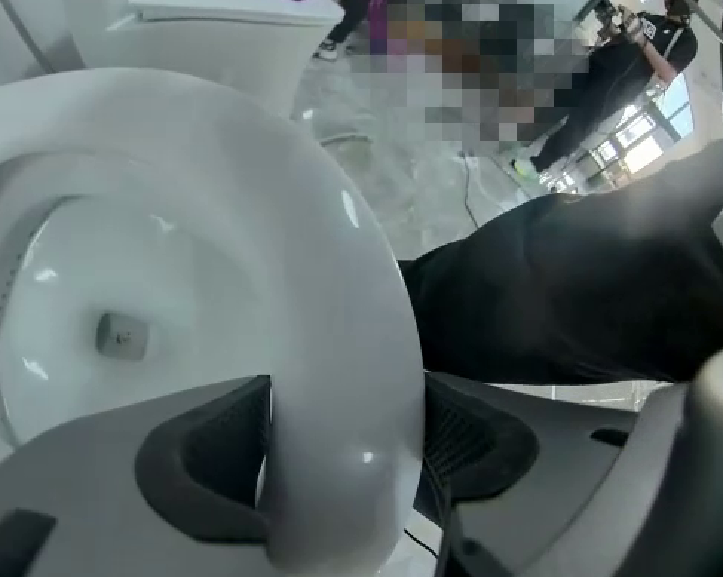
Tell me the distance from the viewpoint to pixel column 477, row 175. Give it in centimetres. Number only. 100.9
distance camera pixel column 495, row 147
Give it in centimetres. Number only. 118.5
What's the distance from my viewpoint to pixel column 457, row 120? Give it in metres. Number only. 1.098
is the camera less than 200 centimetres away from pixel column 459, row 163 Yes
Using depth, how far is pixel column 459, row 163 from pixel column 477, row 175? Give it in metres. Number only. 0.121
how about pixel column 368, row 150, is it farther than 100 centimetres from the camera No
